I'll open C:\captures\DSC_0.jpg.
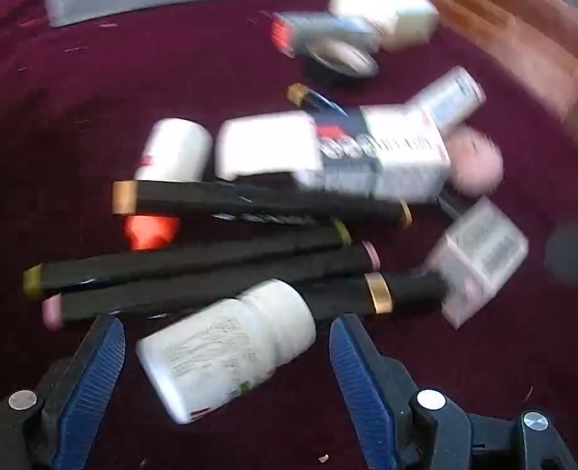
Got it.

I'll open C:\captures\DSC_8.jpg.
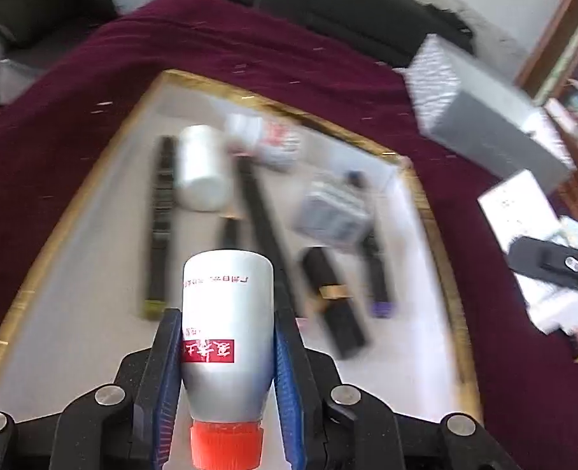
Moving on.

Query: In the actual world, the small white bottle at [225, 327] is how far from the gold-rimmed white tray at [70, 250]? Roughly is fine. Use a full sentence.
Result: The distance of the small white bottle at [225, 327] from the gold-rimmed white tray at [70, 250] is about 11 cm.
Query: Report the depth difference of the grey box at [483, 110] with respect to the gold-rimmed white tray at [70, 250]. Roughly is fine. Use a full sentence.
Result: The depth of the grey box at [483, 110] minus the depth of the gold-rimmed white tray at [70, 250] comes out to 32 cm.
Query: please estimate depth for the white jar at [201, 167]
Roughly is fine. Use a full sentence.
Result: The estimated depth of the white jar at [201, 167] from the camera is 23 cm.
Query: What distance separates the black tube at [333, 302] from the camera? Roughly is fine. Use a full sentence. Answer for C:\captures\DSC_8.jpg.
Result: The z-distance from the camera to the black tube at [333, 302] is 22 cm.
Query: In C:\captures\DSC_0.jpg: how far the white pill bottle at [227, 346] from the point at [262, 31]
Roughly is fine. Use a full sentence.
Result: In the real scene, the white pill bottle at [227, 346] and the point at [262, 31] are separated by 30 cm, point to point.
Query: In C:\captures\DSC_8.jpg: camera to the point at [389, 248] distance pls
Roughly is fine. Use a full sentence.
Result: Relative to the camera, the point at [389, 248] sits at a depth of 31 cm.
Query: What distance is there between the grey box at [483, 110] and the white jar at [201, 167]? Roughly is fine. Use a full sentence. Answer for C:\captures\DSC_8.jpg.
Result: Measured in 3D, the distance from the grey box at [483, 110] to the white jar at [201, 167] is 43 cm.
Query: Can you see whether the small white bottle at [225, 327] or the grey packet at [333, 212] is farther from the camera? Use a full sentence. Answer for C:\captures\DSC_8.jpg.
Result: Of the small white bottle at [225, 327] and the grey packet at [333, 212], the one sitting further away is the grey packet.
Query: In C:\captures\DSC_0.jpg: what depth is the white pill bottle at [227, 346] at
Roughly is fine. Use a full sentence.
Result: The white pill bottle at [227, 346] is at a depth of 12 cm.
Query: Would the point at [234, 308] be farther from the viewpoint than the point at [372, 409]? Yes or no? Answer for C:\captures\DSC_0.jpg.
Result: yes
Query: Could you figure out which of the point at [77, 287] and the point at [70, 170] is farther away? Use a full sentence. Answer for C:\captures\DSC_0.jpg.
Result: Seen from the camera, of the point at [77, 287] and the point at [70, 170] the further one is the point at [70, 170].
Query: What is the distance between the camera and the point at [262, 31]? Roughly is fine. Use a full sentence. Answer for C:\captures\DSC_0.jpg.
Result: The distance between the lens and the point at [262, 31] is 32 cm.
